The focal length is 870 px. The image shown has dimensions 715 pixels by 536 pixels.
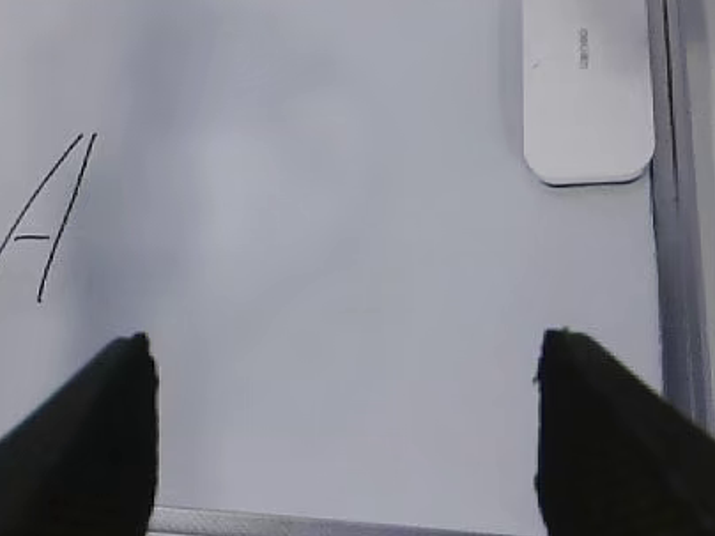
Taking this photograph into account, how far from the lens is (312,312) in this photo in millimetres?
464

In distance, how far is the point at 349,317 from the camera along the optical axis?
0.457 m

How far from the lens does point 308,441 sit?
44.4 cm

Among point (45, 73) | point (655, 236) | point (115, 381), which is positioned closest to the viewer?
point (115, 381)

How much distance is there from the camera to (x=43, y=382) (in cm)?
49.9

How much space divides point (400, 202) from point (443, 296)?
58 millimetres

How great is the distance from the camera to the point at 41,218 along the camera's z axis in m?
0.534

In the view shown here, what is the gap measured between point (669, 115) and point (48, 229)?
36.3cm

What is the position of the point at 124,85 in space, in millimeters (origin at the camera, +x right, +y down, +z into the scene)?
(-148, -116, 547)

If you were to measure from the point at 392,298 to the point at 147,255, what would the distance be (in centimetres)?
15.0

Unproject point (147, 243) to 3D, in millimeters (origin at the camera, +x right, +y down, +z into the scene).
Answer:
(-122, -15, 506)

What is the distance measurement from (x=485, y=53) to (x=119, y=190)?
23.2 centimetres

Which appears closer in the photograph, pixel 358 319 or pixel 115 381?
pixel 115 381

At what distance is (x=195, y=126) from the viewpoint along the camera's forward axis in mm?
522

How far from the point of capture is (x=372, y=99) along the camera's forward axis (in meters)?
0.492

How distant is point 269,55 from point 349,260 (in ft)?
0.478

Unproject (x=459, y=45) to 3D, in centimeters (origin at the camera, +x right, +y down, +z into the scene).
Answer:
(5.8, -12.7, 48.8)

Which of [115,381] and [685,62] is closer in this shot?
[115,381]

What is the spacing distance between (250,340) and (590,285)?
0.586ft

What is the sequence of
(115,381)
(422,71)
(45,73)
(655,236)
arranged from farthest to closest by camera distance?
(45,73)
(422,71)
(655,236)
(115,381)

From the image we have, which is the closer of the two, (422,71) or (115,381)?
(115,381)

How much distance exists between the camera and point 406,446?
43.0 cm

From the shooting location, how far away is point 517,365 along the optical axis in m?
0.426
